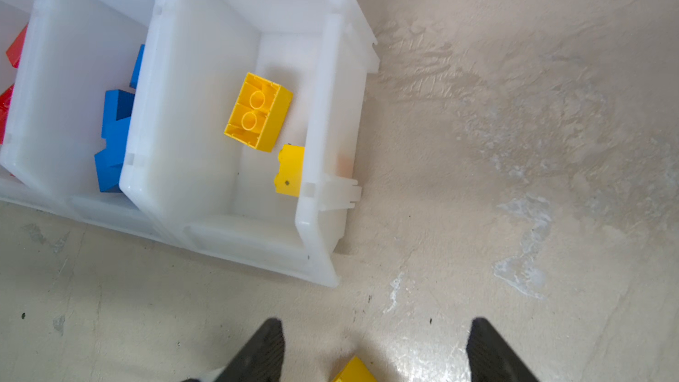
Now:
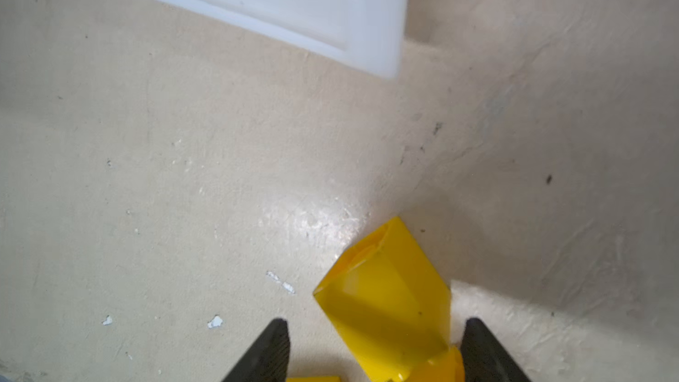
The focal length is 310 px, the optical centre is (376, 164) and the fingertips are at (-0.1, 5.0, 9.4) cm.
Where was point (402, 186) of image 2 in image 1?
[356, 335]
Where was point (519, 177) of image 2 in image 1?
[416, 322]
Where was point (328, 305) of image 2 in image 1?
out of view
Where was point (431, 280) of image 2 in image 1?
out of view
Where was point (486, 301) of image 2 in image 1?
out of view
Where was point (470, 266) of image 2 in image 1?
[402, 381]
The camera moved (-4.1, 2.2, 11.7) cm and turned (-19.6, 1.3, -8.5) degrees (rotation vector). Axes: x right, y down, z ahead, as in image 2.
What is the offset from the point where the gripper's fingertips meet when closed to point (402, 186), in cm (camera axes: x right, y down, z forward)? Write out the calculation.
Match in image 1: (356, 335)
Lens distortion: small
Corrected for the turn = (356, 335) rotated by (19.6, -1.3, 8.5) degrees = (337, 211)
Disparity in x = 337 - 402 = -65 px
Pixels from centre = 337 - 376 = -39 px
Depth = (focal length * move right - pixels from centre * move ahead) / disparity = (310 * (-4.1) - (-39) * 11.7) / (-65) = (-1271 - (-456.3)) / (-65) = -814.7 / (-65) = 12.5 cm
Right of the camera = (x - centre x) * depth / focal length = (402 - 376) * 12.5 / 310 = 1.0 cm
Down from the camera = (y - centre y) * depth / focal length = (186 - 164) * 12.5 / 310 = 0.9 cm
Offset = (right, down, depth) - fingertips = (1.0, 0.9, 12.5) - (-0.1, 5.0, 9.4) = (1.1, -4.1, 3.1) cm
If I closed now, would that point be between the fingertips? no
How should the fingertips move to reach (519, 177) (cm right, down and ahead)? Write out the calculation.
Match in image 1: (416, 322)
Lens distortion: small
Corrected for the turn = (416, 322) rotated by (19.6, -1.3, 8.5) degrees = (391, 208)
Disparity in x = 391 - 519 = -128 px
Pixels from centre = 391 - 376 = 15 px
Depth = (focal length * move right - pixels from centre * move ahead) / disparity = (310 * (-4.1) - 15 * 11.7) / (-128) = (-1271 - 175.5) / (-128) = -1446.5 / (-128) = 11.3 cm
Right of the camera = (x - centre x) * depth / focal length = (519 - 376) * 11.3 / 310 = 5.2 cm
Down from the camera = (y - centre y) * depth / focal length = (177 - 164) * 11.3 / 310 = 0.5 cm
Offset = (right, down, depth) - fingertips = (5.2, 0.5, 11.3) - (-0.1, 5.0, 9.4) = (5.3, -4.5, 1.9) cm
If I closed now, would that point be between the fingertips? no
